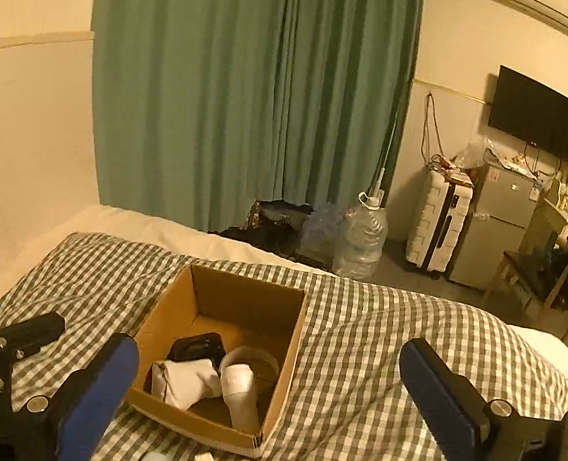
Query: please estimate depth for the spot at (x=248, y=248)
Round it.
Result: Around 81 cm.
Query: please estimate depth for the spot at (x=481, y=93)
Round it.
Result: Around 168 cm.
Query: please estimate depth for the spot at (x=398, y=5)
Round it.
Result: Around 167 cm.
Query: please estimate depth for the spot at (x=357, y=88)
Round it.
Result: Around 198 cm.
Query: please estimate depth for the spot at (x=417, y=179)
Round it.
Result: Around 207 cm.
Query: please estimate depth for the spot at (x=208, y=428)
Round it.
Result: Around 27 cm.
